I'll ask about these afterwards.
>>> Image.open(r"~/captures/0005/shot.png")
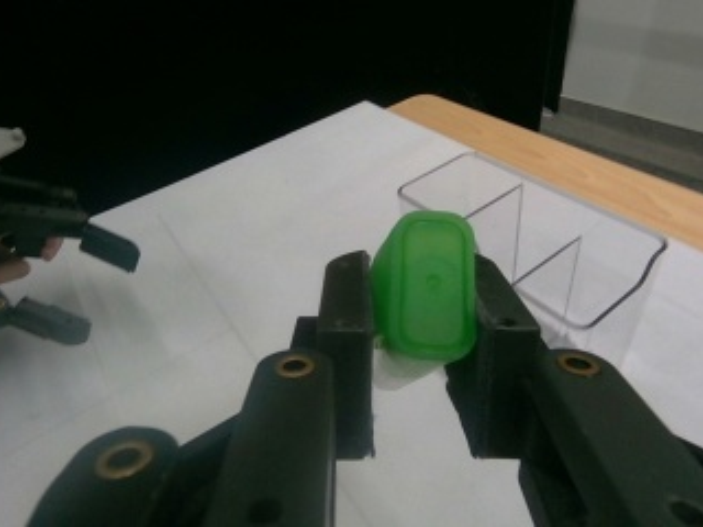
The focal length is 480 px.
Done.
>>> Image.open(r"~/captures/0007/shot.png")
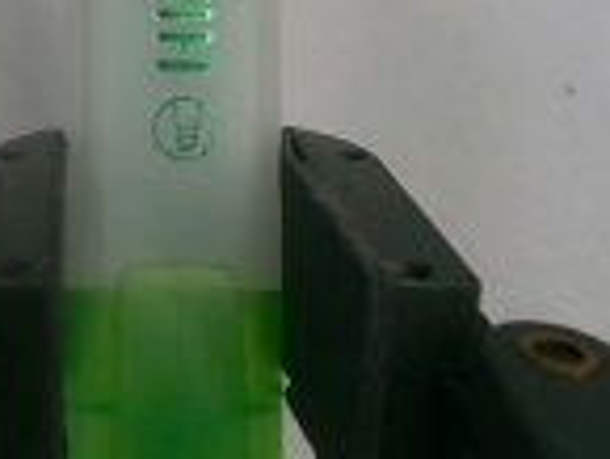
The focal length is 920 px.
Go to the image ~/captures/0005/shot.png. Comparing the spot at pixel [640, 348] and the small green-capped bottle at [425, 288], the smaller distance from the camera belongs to the small green-capped bottle at [425, 288].
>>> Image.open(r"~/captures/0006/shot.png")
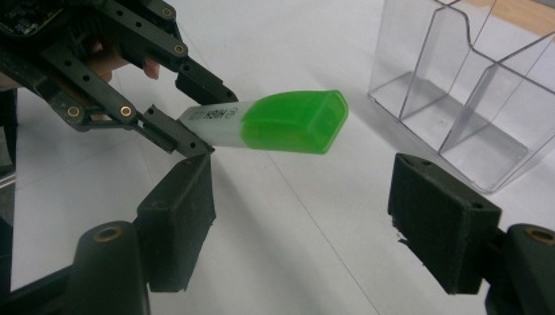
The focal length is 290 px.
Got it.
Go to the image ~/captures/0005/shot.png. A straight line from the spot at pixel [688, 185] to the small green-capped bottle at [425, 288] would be one thousand seven hundred eighty-nine millimetres long.
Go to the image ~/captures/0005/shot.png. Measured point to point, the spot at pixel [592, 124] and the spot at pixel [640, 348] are one thousand eight hundred fifty-three millimetres apart.
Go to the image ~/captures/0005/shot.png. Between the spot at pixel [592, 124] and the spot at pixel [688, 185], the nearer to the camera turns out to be the spot at pixel [688, 185].
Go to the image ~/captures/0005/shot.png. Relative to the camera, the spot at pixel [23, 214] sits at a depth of three hundred nine millimetres.
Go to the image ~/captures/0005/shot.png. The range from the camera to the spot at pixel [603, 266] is two hundred fifty-one millimetres.
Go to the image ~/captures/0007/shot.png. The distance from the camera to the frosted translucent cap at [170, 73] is eighty-four millimetres.
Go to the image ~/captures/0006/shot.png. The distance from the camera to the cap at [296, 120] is one hundred eight millimetres.
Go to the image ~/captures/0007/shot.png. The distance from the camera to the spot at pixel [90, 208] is eighty-three millimetres.
